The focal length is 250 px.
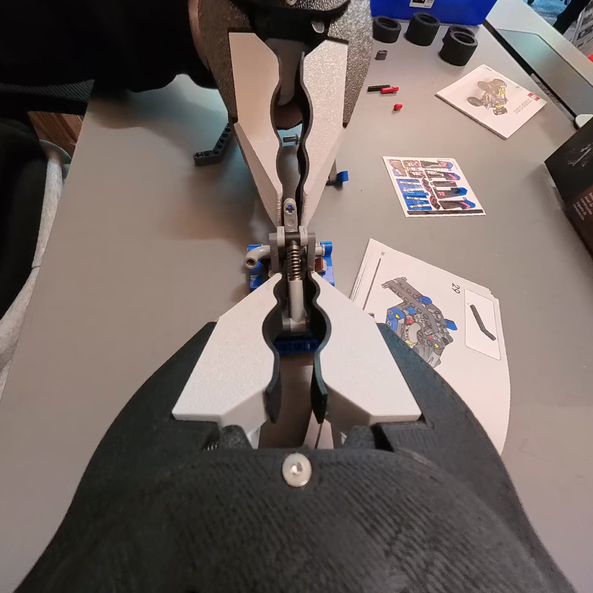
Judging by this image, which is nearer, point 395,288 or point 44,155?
point 395,288

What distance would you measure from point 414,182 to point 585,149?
6.67 inches

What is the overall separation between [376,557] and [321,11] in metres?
0.208

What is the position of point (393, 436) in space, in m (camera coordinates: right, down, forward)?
(0.023, 0.033, 0.059)

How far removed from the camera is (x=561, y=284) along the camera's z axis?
21.4 centimetres

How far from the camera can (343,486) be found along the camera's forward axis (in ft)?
0.155

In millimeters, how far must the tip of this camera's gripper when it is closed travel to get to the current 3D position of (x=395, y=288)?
79

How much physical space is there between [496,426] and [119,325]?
226 mm

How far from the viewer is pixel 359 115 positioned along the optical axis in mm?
280

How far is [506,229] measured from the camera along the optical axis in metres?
0.234

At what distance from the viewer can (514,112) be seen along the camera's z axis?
12.66 inches

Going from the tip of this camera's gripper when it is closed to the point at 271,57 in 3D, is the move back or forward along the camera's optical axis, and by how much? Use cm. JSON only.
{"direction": "back", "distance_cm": 2.2}

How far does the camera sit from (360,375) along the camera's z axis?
74mm

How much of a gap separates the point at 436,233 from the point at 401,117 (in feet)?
0.547

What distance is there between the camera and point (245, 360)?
0.078 metres

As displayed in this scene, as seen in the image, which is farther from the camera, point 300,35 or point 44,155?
point 44,155

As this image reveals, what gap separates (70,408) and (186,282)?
0.090m

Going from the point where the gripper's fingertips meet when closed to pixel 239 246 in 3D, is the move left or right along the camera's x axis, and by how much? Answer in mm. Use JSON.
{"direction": "left", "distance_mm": 43}

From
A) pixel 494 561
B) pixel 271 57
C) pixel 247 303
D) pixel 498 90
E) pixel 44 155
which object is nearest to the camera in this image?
pixel 494 561

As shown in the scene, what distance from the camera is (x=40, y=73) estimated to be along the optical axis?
0.219m

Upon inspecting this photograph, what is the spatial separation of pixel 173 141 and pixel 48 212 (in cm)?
13.1

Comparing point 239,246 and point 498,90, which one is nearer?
point 239,246

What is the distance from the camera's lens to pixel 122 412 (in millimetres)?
64

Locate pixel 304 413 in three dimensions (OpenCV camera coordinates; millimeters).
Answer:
(4, 69, 146)

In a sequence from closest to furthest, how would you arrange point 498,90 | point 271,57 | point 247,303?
point 247,303 → point 271,57 → point 498,90

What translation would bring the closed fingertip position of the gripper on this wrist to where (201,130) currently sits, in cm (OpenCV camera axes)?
(-9.0, -14.3, 8.3)

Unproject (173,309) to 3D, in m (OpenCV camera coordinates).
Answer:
(-0.080, 0.008, 0.162)
